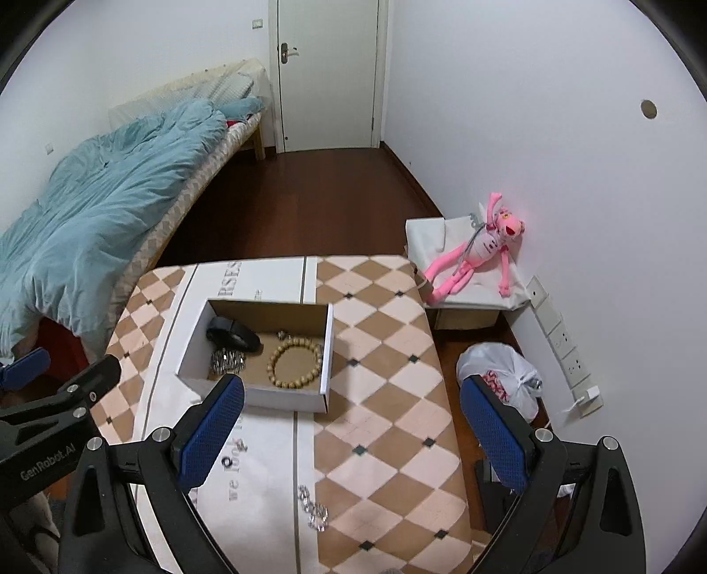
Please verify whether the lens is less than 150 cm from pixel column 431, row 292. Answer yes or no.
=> yes
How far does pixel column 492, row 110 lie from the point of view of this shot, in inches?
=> around 27.5 in
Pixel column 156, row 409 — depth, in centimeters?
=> around 29.2 cm
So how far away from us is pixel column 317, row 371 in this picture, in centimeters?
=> around 34.2 cm
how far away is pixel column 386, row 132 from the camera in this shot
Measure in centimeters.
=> around 202.5 cm
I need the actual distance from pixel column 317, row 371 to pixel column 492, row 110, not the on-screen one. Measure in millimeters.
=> around 1010 mm
